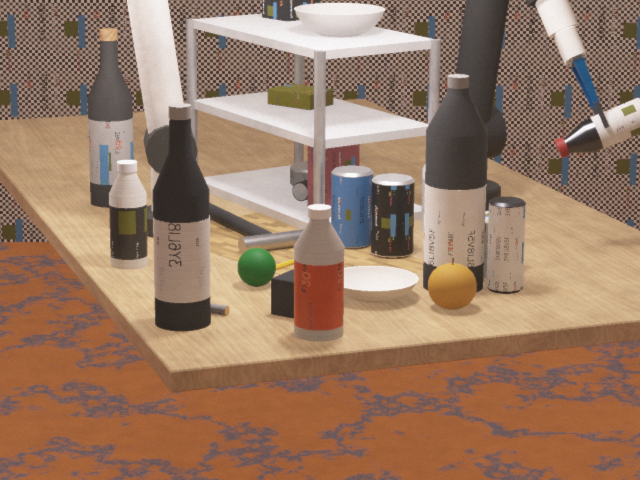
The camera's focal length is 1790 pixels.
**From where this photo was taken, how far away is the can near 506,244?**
2.56 m

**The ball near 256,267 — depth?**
2.58 m

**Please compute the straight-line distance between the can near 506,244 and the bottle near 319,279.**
0.35 m

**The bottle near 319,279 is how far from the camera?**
2.34 m

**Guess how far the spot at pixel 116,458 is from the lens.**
3.95 m

